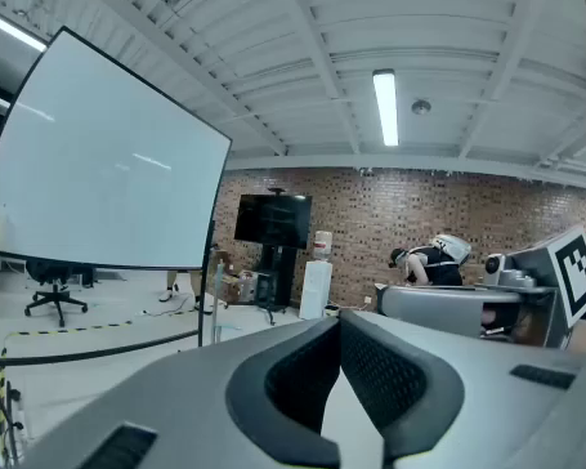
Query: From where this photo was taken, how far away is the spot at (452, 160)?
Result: 2.17 meters
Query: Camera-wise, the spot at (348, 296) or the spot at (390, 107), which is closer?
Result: the spot at (390, 107)
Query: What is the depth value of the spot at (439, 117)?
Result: 1.74 meters
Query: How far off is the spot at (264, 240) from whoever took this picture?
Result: 2.71 meters
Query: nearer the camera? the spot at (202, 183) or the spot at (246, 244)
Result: the spot at (202, 183)
